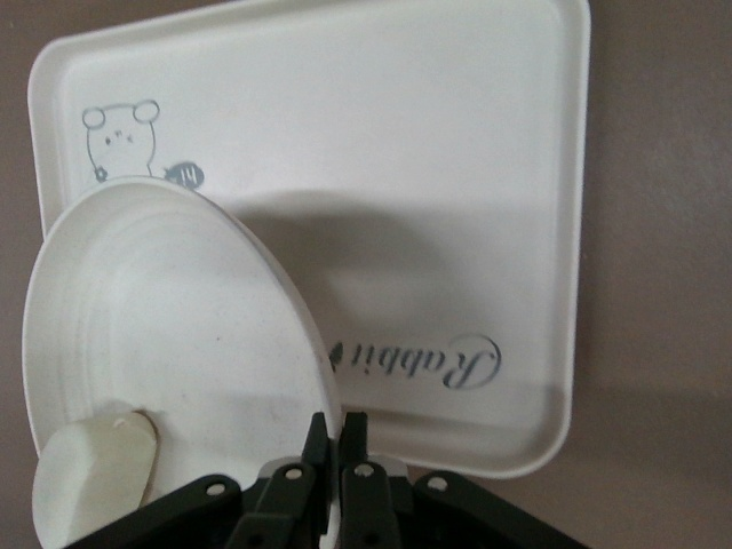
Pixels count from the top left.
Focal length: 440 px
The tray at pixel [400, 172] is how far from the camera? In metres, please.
0.207 metres

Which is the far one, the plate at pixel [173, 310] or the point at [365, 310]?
the point at [365, 310]

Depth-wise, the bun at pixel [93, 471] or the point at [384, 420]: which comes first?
the bun at pixel [93, 471]

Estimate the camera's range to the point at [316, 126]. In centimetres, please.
21.8 centimetres

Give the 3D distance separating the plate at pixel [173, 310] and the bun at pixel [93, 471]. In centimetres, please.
7.1 centimetres

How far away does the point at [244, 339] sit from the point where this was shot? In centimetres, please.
17.3 centimetres

